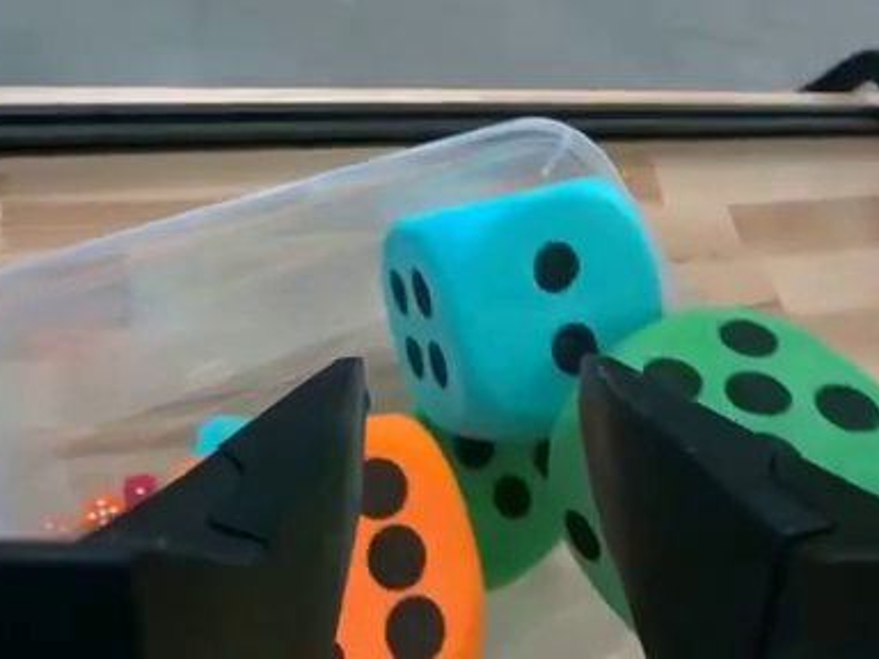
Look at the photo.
Making a two-panel strip of the bright green die at (738, 360) and the teal die at (520, 273) arranged as they are in the photo, which panel goes on the right, the teal die at (520, 273) or the bright green die at (738, 360)?
(A) the teal die
(B) the bright green die
(B)

Turn this picture through a half turn: is the bright green die at (738, 360) then on the left or right of it?
(A) right
(B) left
(B)

